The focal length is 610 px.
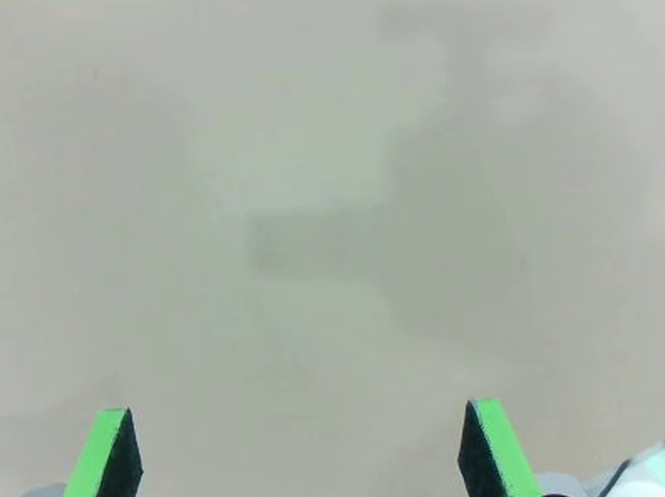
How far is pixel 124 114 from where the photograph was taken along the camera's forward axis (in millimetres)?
298

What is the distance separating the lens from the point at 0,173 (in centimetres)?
30.4

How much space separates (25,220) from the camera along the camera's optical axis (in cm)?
31.0

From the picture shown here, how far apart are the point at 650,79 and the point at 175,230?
0.885 ft

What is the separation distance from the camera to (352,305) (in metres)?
0.319

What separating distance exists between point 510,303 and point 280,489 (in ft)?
0.562

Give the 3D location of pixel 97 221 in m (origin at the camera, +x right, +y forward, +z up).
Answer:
(-0.125, 0.310, 0.014)

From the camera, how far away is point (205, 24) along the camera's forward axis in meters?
0.289

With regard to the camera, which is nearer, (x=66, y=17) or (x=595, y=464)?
(x=66, y=17)

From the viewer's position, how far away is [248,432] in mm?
335

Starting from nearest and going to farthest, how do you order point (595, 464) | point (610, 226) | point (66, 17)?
1. point (66, 17)
2. point (610, 226)
3. point (595, 464)

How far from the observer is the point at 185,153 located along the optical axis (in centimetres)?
30.2

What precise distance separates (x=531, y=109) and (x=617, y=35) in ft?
0.217

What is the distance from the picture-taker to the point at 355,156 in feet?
0.993

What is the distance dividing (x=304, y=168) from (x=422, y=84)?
0.073m

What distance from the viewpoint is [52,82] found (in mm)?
294

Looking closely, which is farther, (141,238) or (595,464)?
(595,464)

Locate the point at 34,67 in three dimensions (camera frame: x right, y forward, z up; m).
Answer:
(-0.160, 0.292, 0.098)

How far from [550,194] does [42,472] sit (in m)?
0.349

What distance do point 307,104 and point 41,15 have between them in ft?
0.507

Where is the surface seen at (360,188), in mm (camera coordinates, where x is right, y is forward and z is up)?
(14, 306, 30)

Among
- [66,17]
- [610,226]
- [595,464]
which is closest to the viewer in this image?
[66,17]

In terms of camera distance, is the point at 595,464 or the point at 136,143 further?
the point at 595,464
